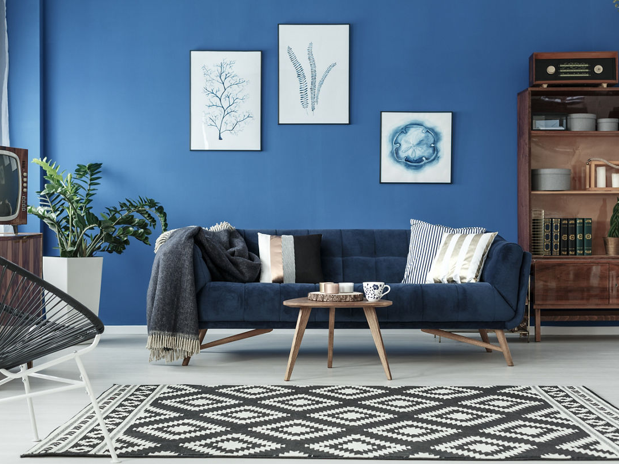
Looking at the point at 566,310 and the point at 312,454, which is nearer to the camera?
the point at 312,454

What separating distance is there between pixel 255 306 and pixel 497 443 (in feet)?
5.51

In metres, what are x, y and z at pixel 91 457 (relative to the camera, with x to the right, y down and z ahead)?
(-0.71, 0.74, 2.14)

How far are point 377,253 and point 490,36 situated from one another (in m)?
1.87

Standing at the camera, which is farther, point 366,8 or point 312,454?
point 366,8

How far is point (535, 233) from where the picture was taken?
4678mm

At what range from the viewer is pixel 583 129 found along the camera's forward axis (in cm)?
472

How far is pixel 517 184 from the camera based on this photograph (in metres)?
4.89

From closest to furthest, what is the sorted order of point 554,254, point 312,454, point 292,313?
point 312,454 < point 292,313 < point 554,254

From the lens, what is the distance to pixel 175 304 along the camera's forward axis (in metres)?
3.62

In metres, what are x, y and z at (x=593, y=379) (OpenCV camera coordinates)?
(1.41, 0.74, 3.32)

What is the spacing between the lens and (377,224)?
488cm

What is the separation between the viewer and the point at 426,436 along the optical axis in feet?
7.83

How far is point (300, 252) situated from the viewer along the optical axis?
13.8 ft

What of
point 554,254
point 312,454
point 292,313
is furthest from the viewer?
point 554,254

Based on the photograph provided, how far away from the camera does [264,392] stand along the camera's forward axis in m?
3.00

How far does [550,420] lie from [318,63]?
3.11 m

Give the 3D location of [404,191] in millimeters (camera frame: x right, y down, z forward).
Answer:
(695, -298, 4867)

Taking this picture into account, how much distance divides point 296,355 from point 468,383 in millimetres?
855

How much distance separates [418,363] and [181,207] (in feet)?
6.95

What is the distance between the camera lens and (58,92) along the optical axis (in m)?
4.83

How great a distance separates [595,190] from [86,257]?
3542 mm
